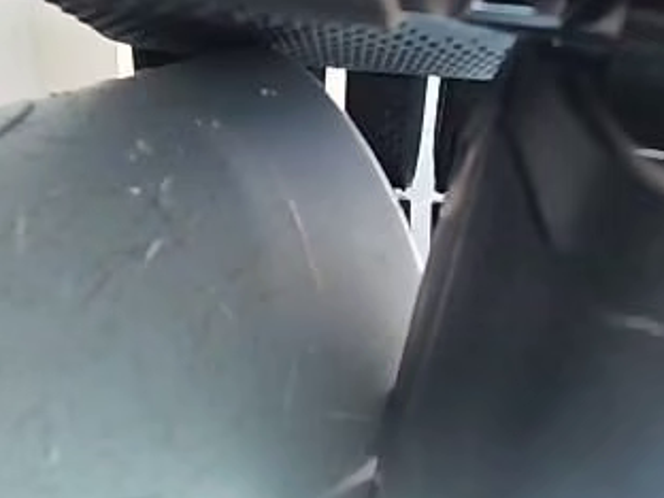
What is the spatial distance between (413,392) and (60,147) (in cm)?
5.2

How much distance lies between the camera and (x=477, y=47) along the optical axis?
0.250ft

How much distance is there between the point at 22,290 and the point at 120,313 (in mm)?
11

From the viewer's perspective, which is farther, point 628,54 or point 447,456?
point 447,456

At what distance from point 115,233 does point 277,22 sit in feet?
0.10

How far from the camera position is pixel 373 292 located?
0.09m

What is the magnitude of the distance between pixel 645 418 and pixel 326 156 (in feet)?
0.16

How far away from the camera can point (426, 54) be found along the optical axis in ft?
0.27

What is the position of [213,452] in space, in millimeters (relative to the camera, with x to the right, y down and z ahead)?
(-14, 24, 79)

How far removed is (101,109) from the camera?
8.6 cm

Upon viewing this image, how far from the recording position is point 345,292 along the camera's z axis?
0.275ft

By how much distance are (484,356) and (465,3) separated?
0.04m

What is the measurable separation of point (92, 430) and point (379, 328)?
3.5cm

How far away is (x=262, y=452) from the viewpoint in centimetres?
8.1

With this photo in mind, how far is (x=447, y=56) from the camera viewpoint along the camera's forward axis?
0.270 ft

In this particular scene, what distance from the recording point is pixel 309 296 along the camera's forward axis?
3.26 inches

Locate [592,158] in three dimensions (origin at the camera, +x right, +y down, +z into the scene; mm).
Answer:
(21, -7, 50)

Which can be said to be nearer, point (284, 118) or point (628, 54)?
point (628, 54)

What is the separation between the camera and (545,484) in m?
0.06

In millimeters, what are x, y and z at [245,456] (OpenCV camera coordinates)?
(-10, 25, 80)
